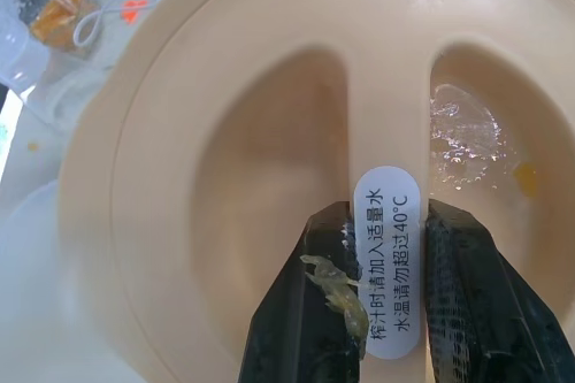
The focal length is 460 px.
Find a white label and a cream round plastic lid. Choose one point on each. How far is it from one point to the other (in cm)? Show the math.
White label: pixel (386, 194), depth ~ 8.8 cm
Cream round plastic lid: pixel (323, 54), depth ~ 9.3 cm
Difference in the image plane ~ 3.1 cm
Depth difference = 9.3 - 8.8 = 0.5 cm
Distance = sqrt(difference in the image plane**2 + depth difference**2) = sqrt(3.1**2 + 0.5**2) = 3.1 cm
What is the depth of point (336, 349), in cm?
6.1
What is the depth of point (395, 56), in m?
0.09
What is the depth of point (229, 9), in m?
0.10
